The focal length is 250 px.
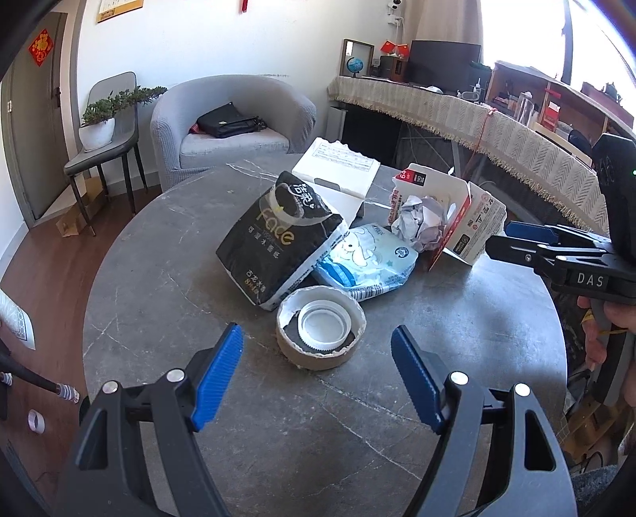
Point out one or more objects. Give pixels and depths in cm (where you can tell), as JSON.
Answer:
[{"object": "blue-white wipes pack", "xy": [366, 258], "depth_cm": 17.9}, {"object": "torn red-and-white carton", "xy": [473, 230], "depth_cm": 19.3}, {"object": "black tissue pack", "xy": [278, 238], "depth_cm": 14.1}, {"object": "round grey marble table", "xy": [166, 254], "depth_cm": 17.8}, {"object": "cardboard tape core", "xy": [320, 354]}, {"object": "torn white box", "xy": [338, 175], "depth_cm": 21.7}]

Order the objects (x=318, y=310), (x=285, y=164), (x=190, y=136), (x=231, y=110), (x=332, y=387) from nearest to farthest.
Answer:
(x=332, y=387) < (x=318, y=310) < (x=285, y=164) < (x=190, y=136) < (x=231, y=110)

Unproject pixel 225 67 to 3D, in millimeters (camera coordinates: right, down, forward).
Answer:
(-542, -1172, 1033)

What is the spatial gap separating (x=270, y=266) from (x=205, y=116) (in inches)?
52.35

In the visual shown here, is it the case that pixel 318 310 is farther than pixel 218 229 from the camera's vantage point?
No

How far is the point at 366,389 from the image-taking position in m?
0.121

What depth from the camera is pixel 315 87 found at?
1340mm

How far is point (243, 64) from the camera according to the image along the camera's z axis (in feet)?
3.494

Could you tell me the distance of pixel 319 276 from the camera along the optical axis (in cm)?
16.2

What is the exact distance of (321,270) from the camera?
16.1cm

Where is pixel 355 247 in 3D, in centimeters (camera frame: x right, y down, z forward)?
(3.0, -1.2, 18.5)

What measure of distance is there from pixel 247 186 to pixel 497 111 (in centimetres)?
87.5

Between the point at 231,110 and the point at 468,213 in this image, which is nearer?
the point at 468,213

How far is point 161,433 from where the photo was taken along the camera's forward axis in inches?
1.74

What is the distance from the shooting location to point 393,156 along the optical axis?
1.587 meters

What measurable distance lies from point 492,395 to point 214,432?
0.407 ft

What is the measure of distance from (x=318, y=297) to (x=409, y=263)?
0.075 m

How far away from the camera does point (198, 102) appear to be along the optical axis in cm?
100.7
